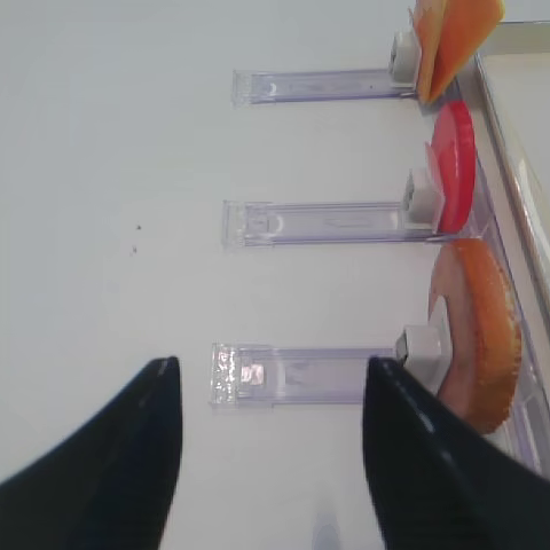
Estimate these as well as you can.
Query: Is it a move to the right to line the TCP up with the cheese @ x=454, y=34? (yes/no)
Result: yes
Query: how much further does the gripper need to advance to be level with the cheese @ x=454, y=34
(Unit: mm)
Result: 338 mm
